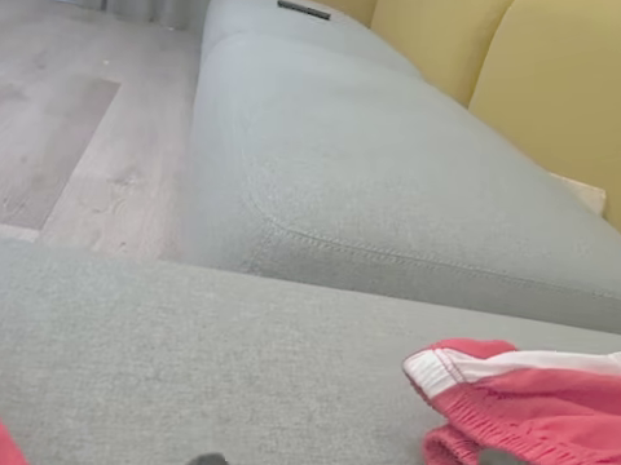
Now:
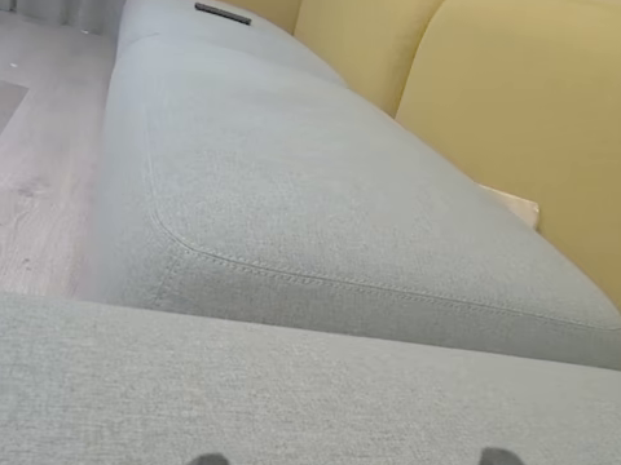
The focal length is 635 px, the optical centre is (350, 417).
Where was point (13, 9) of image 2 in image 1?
[104, 8]
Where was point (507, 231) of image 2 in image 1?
[573, 216]
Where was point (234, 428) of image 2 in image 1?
[327, 360]
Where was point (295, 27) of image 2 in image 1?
[372, 21]
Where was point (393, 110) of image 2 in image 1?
[467, 100]
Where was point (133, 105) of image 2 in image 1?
[225, 99]
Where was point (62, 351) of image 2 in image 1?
[192, 300]
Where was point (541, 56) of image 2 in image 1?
[613, 46]
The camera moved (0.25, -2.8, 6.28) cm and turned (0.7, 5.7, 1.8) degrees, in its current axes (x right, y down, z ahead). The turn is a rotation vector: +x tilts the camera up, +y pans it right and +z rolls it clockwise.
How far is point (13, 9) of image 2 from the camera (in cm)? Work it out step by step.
Same point in image 1: (104, 8)
Lens distortion: too large to triangulate
Estimated depth ≈ 286.8 cm
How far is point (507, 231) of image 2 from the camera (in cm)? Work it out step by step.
Same point in image 1: (573, 216)
Lens distortion: small
With the camera's turn undone = (573, 216) rotated by (-0.7, -5.7, -1.8) degrees = (498, 224)
Disparity in x = 498 - 507 = -9 px, too small to triangulate
Estimated depth ≈ 77.9 cm
